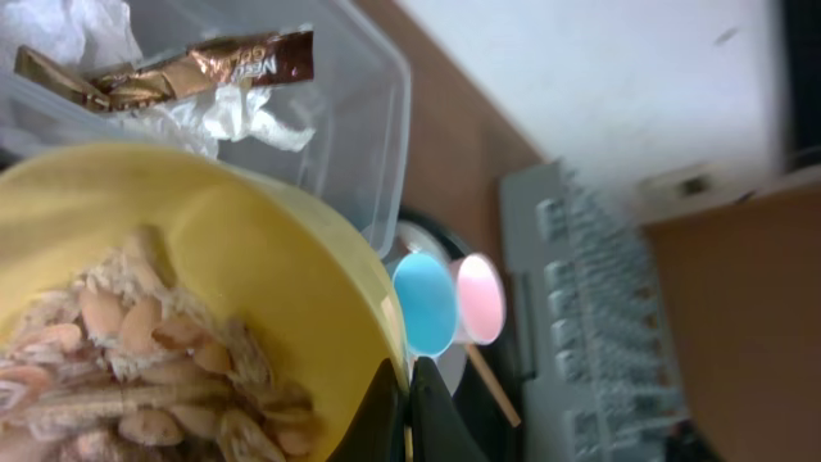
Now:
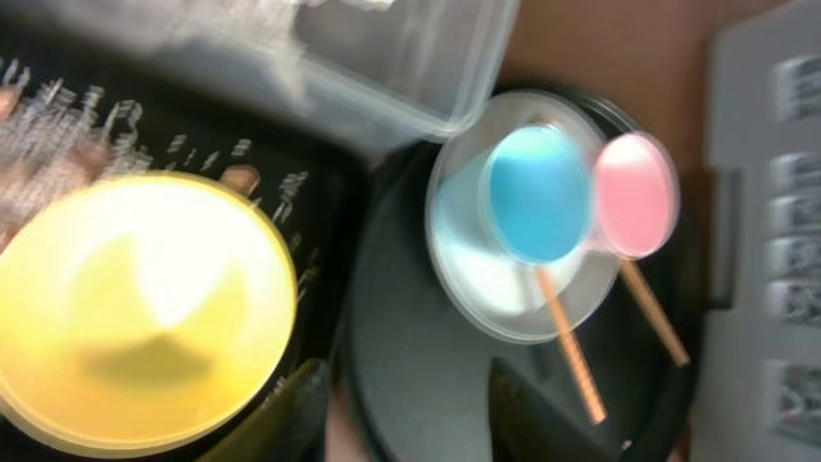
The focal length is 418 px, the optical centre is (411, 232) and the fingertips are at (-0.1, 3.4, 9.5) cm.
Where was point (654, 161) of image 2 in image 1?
[490, 274]
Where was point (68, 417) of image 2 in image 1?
out of view
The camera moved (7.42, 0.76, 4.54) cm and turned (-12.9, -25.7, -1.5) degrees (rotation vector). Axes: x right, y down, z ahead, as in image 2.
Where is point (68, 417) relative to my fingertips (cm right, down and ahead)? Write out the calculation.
Same point in image 1: out of view, so can't triangulate
Depth by eye ≈ 18.9 cm
Right of the camera ≈ -15.7 cm
Down from the camera ≈ 8.5 cm
From the fingertips = (right, down, depth) - fingertips = (-15.7, 8.5, 18.9) - (-0.1, 3.4, 9.5) = (-15.6, 5.1, 9.4) cm
Is that point where the fingertips would close? no
